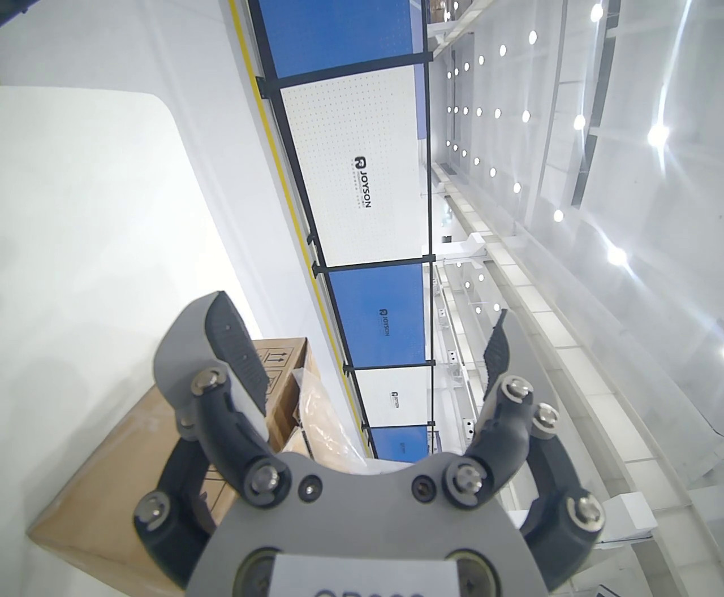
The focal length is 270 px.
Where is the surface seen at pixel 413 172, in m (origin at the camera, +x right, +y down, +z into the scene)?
(0.347, -1.004, 2.129)

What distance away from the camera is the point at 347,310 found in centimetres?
292.0

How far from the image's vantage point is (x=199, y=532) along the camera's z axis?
0.063 metres

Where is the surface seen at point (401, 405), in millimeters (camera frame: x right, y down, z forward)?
(451, 1541, 3858)

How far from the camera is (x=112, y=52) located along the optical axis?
0.792m

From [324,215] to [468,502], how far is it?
2481 millimetres

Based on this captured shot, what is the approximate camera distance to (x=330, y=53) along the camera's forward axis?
66.50 inches

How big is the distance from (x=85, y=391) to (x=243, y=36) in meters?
2.269

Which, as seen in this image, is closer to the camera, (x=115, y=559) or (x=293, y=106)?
(x=115, y=559)

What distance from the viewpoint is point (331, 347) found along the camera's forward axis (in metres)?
3.018

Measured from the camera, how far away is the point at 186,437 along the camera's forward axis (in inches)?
3.06

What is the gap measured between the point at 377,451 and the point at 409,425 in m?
0.921

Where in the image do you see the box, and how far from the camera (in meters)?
(108, 451), 0.227 meters

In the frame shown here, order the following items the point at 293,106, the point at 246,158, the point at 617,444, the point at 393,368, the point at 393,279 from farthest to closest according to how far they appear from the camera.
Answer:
the point at 617,444, the point at 393,368, the point at 393,279, the point at 293,106, the point at 246,158

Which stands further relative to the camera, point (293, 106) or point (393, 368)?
point (393, 368)

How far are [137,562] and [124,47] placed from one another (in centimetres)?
143.1

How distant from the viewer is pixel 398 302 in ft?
9.292

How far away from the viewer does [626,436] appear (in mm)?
4172
